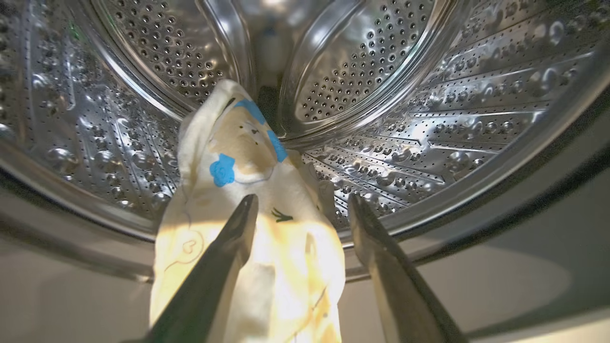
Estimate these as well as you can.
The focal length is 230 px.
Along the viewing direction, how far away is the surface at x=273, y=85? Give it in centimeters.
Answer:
It's 36.9 cm away.
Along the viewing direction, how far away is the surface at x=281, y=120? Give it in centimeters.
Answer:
It's 40.6 cm away.
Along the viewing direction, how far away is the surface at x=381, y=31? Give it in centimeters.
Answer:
It's 31.3 cm away.
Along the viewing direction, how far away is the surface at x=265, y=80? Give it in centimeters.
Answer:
It's 36.4 cm away.
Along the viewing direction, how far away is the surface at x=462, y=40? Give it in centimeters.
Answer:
It's 26.6 cm away.
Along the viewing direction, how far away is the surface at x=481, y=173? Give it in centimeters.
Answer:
It's 14.6 cm away.
